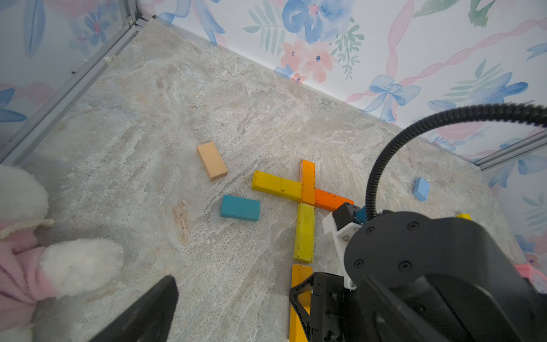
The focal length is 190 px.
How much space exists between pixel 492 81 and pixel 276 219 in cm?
65.8

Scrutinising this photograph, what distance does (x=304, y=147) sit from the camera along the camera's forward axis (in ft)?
1.368

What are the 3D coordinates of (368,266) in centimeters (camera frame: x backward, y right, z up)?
(-11.5, 5.9, -5.2)

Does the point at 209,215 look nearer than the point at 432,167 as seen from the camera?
Yes

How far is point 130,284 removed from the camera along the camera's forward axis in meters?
0.223

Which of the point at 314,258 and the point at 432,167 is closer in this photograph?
the point at 314,258

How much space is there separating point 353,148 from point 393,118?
9.92 inches

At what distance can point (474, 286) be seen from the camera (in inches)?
2.97

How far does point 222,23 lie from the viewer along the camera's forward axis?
18.07 inches

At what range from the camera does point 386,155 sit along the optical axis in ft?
0.420

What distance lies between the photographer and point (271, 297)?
0.268 m

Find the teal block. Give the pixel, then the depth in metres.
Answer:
[240,207], 0.293 metres

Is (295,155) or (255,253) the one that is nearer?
(255,253)

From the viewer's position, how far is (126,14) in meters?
0.434

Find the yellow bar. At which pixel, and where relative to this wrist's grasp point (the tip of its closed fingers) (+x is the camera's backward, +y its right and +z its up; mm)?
(277,185), offset (-238, 12, 30)

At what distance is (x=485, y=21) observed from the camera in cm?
40.2

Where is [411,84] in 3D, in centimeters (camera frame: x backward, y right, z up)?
(-52.1, 38.7, 22.7)

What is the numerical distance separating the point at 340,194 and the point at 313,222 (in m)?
0.104

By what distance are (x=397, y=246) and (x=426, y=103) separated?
2.081 ft
